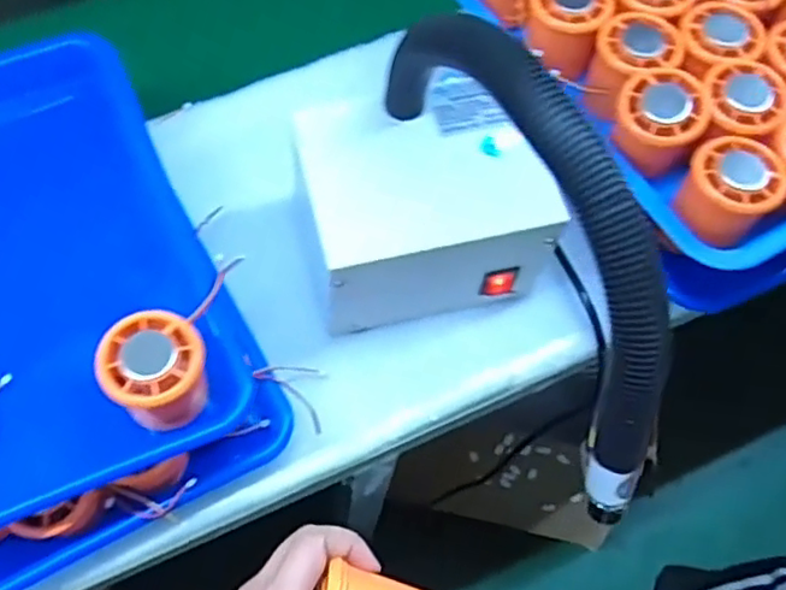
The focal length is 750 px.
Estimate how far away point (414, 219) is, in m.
0.479
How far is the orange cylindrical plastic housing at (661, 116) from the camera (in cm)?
50.3
